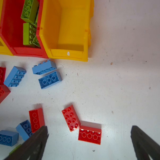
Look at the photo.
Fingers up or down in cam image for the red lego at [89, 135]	Down.
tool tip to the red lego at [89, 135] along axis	99 millimeters.
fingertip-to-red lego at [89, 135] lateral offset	Right: 7 millimeters.
